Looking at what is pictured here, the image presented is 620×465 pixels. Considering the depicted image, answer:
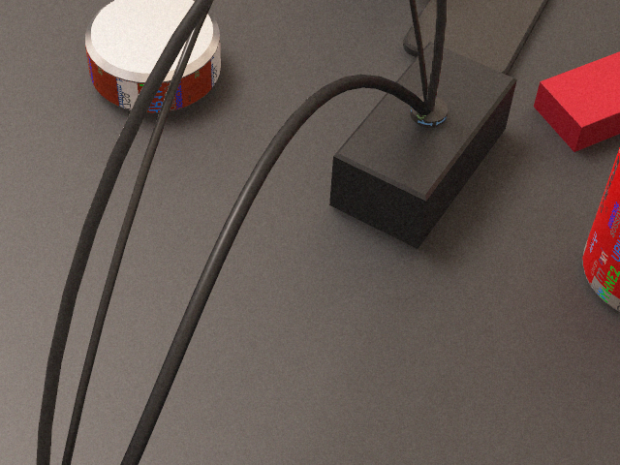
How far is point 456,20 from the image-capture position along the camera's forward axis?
81.2 centimetres

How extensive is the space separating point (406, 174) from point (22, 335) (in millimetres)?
229

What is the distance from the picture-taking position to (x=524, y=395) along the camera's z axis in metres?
0.64

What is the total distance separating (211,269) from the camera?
0.51 meters

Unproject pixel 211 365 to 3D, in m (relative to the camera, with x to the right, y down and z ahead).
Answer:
(-0.053, 0.072, 0.643)

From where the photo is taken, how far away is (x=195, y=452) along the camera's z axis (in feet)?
2.00

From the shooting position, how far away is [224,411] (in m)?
0.63

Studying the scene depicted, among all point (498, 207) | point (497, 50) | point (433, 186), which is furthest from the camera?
point (497, 50)

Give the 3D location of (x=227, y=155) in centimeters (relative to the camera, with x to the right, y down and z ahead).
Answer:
(-5.1, -4.8, 73.8)

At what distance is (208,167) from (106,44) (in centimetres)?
10.2

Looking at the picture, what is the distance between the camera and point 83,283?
2.211 feet

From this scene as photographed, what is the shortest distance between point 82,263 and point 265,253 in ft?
0.83

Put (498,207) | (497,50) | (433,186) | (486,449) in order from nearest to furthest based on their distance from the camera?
(486,449), (433,186), (498,207), (497,50)

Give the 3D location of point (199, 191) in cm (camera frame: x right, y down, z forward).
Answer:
(-6.7, -2.5, 72.0)

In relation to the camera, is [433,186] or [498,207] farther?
[498,207]

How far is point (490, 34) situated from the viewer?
0.81 metres

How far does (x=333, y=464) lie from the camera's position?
60.9 cm

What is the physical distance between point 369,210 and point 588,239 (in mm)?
126

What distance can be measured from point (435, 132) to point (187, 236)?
0.16m

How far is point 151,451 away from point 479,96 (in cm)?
28.4

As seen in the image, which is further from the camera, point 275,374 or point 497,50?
point 497,50

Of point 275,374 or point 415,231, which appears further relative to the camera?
point 415,231

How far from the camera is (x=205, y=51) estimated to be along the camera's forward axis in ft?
2.45
